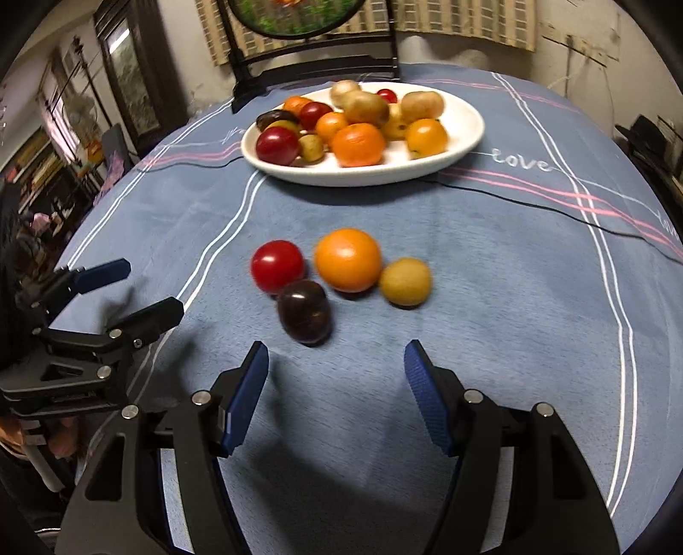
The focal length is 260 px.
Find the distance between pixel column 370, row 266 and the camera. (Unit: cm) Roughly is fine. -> 13 centimetres
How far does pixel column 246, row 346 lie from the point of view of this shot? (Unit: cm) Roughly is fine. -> 14 centimetres
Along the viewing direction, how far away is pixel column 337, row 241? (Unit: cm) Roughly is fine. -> 14 centimetres
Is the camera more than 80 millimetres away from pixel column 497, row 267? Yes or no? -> yes
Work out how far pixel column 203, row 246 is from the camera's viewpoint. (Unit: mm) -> 195 millimetres
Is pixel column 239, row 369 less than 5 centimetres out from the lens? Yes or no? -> no
